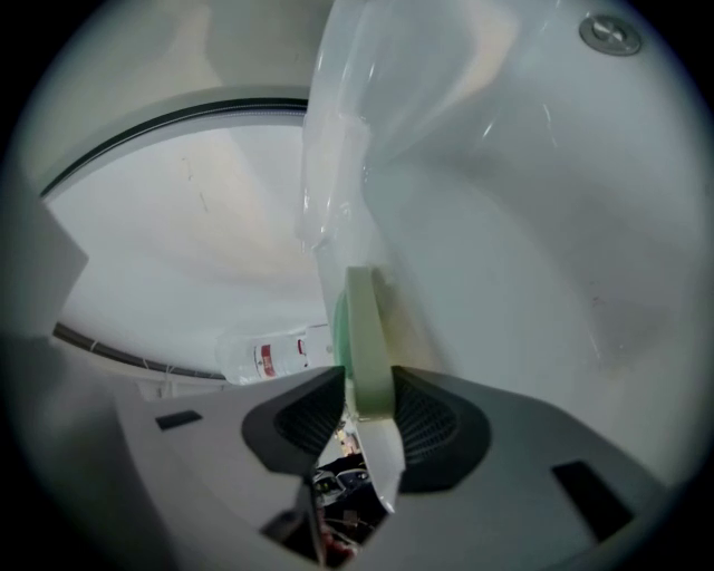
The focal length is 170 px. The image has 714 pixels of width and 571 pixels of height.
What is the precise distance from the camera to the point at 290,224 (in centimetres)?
33.7

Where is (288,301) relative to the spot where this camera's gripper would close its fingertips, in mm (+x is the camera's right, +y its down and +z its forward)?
(-292, 16, 543)

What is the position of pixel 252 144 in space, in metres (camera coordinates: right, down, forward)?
(-0.162, -0.209, 0.181)

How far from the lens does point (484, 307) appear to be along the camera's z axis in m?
0.10

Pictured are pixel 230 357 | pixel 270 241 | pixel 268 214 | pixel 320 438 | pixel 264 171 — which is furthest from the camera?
pixel 230 357

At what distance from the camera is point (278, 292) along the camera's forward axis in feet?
1.87

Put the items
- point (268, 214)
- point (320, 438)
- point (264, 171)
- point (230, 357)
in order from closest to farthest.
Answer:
point (320, 438) → point (264, 171) → point (268, 214) → point (230, 357)

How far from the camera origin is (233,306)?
1.837 feet

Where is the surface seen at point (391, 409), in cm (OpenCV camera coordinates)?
(1.7, 7.5, 8.6)

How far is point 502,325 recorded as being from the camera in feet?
0.30

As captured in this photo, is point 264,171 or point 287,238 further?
point 287,238

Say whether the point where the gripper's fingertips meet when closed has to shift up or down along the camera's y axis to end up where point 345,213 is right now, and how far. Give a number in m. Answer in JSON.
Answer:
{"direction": "up", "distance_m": 0.152}

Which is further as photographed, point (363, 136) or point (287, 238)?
point (287, 238)

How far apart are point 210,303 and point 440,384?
2.411ft

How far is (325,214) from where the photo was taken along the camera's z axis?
291mm

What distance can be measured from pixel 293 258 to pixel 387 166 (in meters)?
0.35

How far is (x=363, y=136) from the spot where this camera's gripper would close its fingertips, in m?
0.21

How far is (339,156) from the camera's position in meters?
0.20

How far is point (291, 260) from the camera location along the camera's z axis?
1.439 feet

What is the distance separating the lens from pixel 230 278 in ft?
1.39

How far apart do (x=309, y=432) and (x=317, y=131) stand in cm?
31.1

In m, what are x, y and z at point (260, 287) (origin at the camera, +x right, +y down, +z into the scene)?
(-0.334, 0.008, 0.505)

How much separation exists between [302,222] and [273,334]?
0.90m

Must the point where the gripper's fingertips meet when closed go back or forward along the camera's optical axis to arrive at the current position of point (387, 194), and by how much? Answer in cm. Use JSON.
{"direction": "forward", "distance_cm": 4.8}

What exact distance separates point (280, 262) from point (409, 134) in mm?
415

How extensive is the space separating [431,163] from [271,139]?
22.7cm

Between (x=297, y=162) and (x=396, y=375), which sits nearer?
(x=396, y=375)
